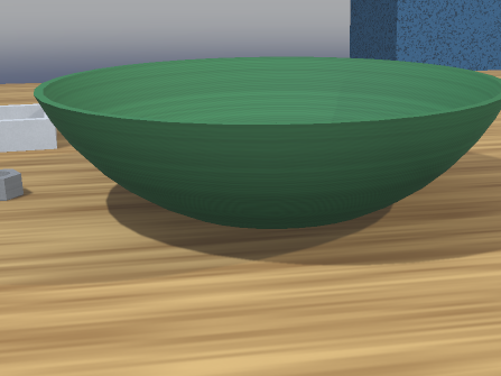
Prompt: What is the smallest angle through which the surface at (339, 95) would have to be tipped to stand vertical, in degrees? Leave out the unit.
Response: 34

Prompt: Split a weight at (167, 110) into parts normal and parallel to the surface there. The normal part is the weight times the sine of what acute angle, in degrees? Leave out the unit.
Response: 40

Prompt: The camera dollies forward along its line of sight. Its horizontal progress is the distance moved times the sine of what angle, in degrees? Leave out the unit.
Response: 75

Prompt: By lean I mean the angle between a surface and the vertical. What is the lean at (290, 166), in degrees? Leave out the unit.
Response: 34

